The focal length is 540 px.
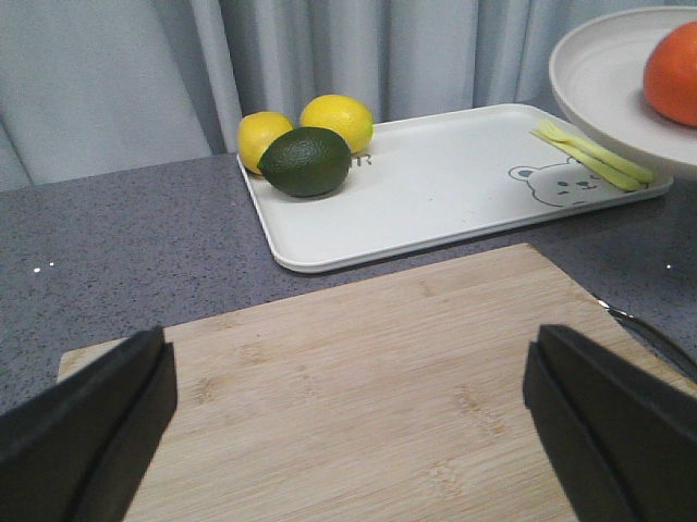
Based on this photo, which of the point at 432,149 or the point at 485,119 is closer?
the point at 432,149

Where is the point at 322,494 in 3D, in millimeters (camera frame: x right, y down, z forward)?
(-12, 113, 240)

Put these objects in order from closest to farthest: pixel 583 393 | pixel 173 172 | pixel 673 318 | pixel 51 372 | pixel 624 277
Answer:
pixel 583 393 < pixel 51 372 < pixel 673 318 < pixel 624 277 < pixel 173 172

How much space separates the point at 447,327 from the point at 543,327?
22.2 cm

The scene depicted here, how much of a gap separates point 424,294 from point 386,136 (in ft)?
1.032

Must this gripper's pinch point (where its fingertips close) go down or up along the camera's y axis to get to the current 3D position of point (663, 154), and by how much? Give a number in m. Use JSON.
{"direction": "up", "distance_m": 0.079}

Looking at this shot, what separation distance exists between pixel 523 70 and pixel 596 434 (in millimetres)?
697

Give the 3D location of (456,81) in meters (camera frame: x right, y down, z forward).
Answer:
(0.136, -0.199, 0.680)

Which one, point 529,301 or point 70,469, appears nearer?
point 70,469

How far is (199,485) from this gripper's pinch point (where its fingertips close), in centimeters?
16.5

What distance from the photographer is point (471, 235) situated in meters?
0.433

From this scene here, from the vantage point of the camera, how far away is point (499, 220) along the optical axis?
46.3cm

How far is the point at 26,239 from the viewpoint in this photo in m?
0.463

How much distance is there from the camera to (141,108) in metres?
0.556

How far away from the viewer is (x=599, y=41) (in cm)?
40.3

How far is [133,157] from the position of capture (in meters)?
0.578

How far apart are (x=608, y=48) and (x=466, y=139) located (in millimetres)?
224

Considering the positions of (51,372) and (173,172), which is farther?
(173,172)

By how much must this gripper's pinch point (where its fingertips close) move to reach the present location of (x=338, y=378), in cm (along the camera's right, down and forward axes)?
(-0.6, 4.4, 18.0)

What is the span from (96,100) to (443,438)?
470 millimetres

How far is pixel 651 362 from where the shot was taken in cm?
30.2

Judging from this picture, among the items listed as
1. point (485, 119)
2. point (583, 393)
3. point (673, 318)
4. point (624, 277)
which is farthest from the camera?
point (485, 119)

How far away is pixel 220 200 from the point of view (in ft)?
1.674

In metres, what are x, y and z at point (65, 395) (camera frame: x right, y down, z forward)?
(-0.044, 0.025, 0.085)

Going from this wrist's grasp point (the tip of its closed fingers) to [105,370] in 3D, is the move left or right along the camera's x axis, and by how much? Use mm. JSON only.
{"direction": "left", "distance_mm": 41}

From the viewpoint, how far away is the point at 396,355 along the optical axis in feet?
1.019

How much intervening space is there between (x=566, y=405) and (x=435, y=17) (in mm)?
610
